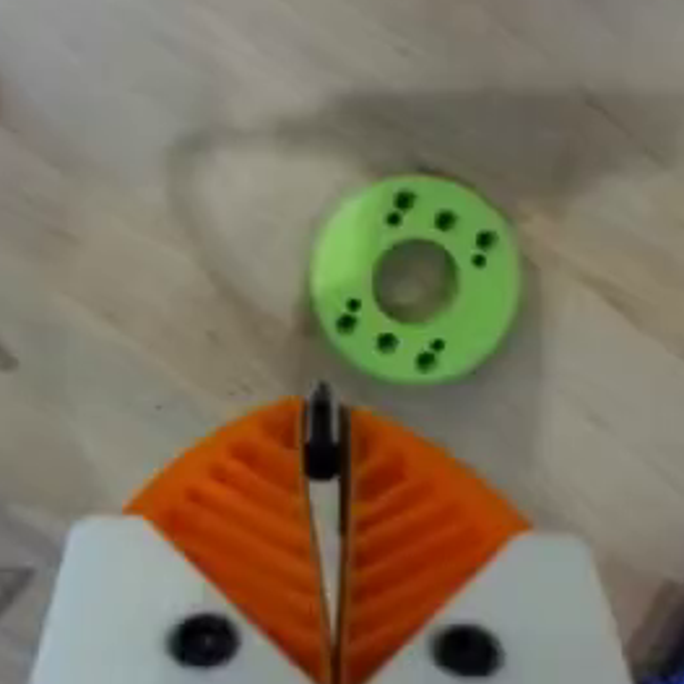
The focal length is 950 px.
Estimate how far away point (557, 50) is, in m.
0.40
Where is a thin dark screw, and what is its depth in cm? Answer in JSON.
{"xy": [323, 433], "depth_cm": 18.2}
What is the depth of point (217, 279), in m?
0.42
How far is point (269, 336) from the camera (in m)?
0.43
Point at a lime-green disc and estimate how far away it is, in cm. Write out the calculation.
Pixel: (417, 276)
Opposite edges: (310, 279), (521, 279)
Size in pixels = 521 - 310 = 211 px
Physical size: about 8.9 cm
Depth = focal length * physical size / size in pixels = 950 * 8.9 / 211 = 40.1 cm
